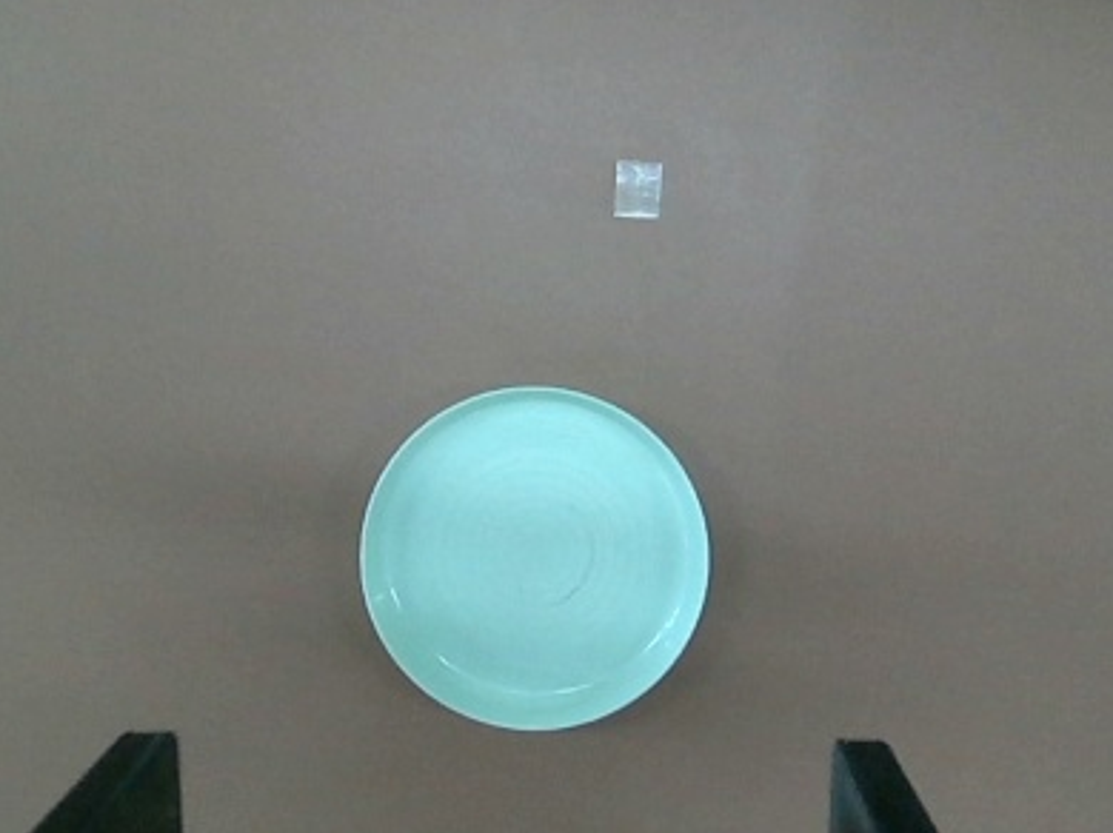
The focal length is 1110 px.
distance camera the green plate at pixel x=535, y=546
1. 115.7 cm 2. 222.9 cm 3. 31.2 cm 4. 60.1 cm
4
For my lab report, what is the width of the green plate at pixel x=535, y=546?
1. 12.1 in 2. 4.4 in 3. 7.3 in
3
